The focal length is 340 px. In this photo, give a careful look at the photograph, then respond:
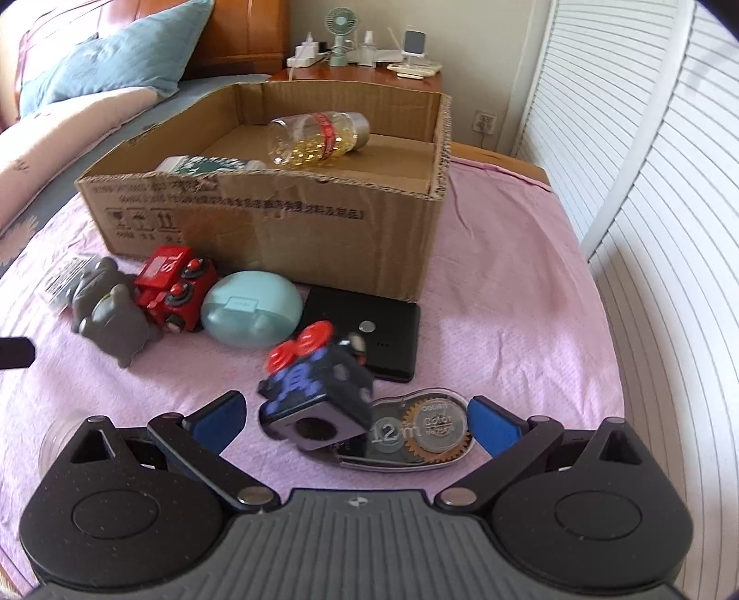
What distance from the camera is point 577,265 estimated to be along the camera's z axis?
0.25 m

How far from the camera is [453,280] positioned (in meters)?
0.23

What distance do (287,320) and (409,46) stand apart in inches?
38.85

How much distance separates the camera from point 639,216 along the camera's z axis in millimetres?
366

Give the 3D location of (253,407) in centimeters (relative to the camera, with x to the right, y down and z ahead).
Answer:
(-5.3, 4.6, 16.7)

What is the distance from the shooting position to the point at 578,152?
2.017ft

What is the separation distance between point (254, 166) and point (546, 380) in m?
0.23

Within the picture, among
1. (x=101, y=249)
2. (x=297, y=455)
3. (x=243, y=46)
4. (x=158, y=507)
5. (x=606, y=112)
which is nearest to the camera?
(x=158, y=507)

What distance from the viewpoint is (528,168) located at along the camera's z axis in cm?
35.7

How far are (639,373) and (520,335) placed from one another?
1.025ft

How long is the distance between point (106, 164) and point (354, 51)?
983 mm

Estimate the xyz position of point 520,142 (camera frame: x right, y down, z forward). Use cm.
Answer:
(59.2, -63.6, 103.1)

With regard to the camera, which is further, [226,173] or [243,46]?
[243,46]

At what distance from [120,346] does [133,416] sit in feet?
0.13

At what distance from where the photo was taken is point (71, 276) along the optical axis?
0.17 m

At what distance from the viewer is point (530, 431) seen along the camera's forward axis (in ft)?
0.26

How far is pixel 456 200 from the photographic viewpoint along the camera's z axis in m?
0.29

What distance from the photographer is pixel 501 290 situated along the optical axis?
0.737 ft

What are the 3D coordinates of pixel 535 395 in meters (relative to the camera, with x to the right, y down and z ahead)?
(0.102, 0.045, 0.175)

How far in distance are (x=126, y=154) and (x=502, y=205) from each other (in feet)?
1.11

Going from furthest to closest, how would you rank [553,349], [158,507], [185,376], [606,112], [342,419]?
[606,112]
[553,349]
[185,376]
[342,419]
[158,507]

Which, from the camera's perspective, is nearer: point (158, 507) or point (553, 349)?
point (158, 507)

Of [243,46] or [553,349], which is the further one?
[243,46]
